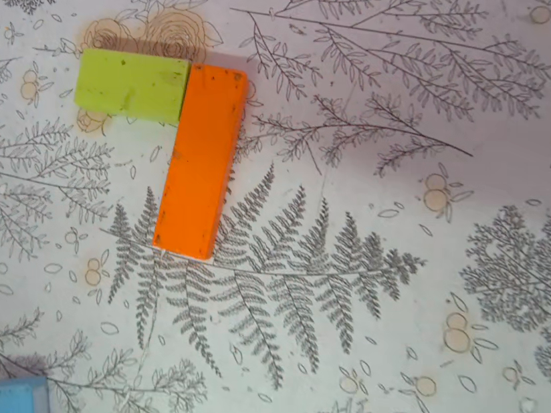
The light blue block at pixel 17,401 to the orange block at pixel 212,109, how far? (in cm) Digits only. 17.3
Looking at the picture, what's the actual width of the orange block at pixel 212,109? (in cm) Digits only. 3.0
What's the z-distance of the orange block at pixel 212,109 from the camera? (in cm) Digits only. 22.6
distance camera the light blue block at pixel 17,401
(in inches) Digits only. 9.1
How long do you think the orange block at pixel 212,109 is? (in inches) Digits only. 3.5
